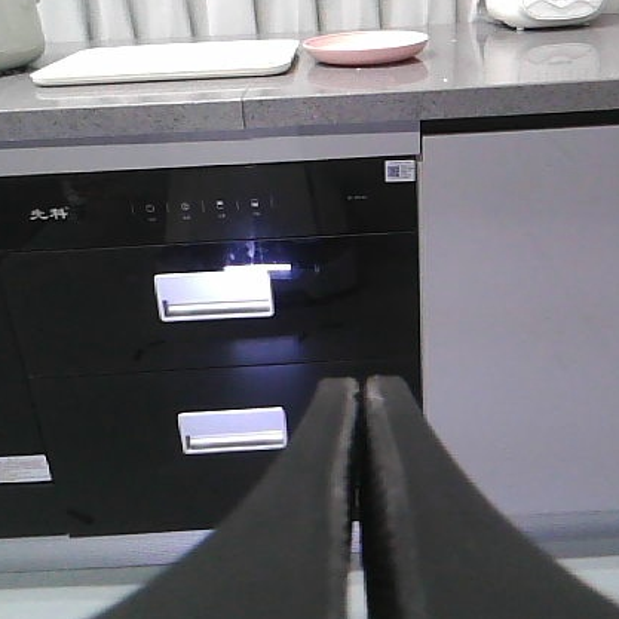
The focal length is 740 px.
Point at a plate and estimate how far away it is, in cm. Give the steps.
Pixel: (395, 48)
Opposite edges: (308, 51), (425, 44)
Span in the image = sqrt((425 - 308)**2 + (51 - 44)**2) = 117 px
Actual span ~ 17.6 cm
Distance = focal length * actual span / span in the image = 740 * 17.6 / 117 = 111.3 cm
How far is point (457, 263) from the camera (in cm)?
104.6
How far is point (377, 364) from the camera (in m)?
1.119
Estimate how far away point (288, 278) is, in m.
1.058
